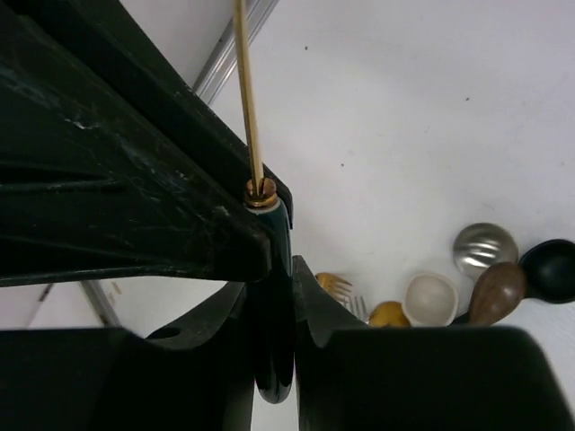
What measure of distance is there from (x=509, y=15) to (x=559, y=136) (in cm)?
13.3

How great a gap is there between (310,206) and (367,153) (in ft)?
0.284

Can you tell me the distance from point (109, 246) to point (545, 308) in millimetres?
318

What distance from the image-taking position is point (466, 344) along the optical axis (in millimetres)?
33

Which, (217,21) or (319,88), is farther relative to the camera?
(217,21)

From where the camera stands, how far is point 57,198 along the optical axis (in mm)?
76

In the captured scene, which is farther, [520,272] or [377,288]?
[377,288]

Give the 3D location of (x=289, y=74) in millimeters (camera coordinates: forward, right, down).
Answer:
(465, 1, -189)

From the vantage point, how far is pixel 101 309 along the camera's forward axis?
572 mm

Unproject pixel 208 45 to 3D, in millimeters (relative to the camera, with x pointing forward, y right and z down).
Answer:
(633, -144, -310)

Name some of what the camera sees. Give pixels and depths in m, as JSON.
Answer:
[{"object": "dark teal handle", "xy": [276, 305], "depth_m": 0.100}]

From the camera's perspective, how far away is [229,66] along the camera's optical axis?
0.552m

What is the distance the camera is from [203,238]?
0.079 meters

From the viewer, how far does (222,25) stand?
2.072 ft

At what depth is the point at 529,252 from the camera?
270mm

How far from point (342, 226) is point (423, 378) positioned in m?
0.352

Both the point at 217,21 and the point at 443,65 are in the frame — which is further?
the point at 217,21

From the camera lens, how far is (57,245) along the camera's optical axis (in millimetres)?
83
